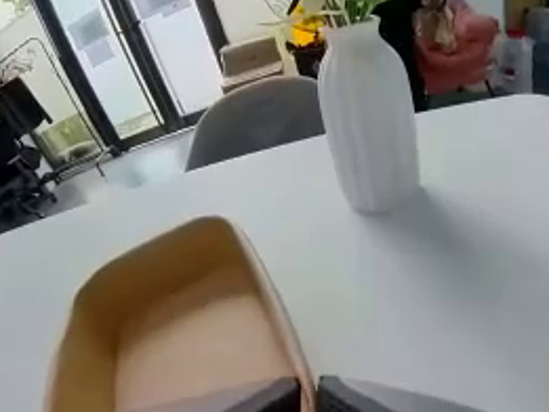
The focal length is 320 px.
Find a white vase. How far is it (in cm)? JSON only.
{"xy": [362, 76], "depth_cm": 17.0}
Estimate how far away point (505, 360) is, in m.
0.127
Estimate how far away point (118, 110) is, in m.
3.116
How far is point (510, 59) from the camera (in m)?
2.083
